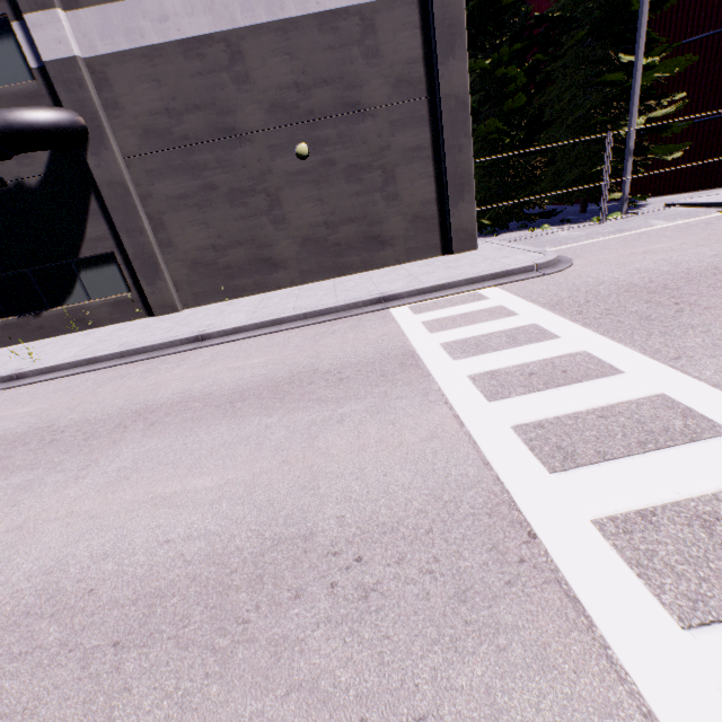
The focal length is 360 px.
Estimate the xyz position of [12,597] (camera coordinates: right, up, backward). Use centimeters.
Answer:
(-324, -220, -336)

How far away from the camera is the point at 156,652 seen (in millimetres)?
2666

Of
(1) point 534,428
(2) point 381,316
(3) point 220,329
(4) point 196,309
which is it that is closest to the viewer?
(1) point 534,428

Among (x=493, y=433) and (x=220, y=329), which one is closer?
(x=493, y=433)

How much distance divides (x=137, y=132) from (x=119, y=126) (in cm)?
50

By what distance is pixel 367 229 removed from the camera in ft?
41.9

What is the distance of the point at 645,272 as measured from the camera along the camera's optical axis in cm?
830

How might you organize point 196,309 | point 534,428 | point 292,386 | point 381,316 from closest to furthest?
point 534,428
point 292,386
point 381,316
point 196,309

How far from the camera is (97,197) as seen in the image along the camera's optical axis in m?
11.6

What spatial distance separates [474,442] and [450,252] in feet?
34.7

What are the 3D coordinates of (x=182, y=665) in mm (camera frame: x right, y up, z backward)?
(-1266, -2153, -2557)

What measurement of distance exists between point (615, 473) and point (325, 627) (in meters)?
2.87

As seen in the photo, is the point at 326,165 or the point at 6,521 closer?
the point at 6,521

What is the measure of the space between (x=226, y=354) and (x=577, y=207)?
20639 millimetres

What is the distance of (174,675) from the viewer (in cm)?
251

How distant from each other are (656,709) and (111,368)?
11002 mm

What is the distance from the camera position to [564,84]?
1545 cm

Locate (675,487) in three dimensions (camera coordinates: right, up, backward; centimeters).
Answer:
(270, -109, -310)

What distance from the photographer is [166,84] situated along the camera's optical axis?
10641 millimetres

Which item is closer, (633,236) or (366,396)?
(366,396)

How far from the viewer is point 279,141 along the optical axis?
11.5 metres

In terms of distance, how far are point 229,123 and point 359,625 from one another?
1324cm

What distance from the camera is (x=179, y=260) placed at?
494 inches
